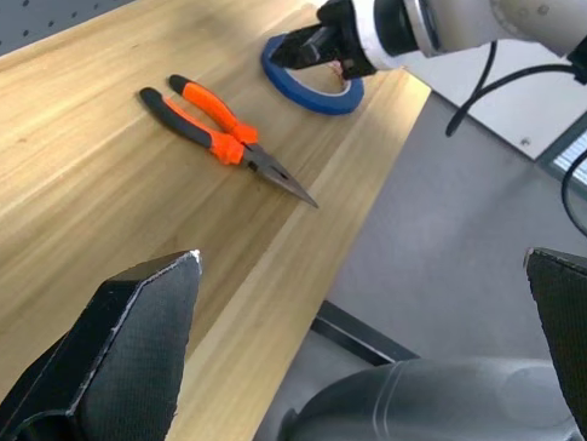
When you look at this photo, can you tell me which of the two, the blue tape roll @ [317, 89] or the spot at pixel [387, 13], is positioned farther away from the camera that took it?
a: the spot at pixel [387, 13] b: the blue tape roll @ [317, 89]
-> b: the blue tape roll @ [317, 89]
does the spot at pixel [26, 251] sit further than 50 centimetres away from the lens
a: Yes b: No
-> b: No
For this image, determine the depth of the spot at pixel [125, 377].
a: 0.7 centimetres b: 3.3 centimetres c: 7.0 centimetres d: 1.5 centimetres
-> c: 7.0 centimetres
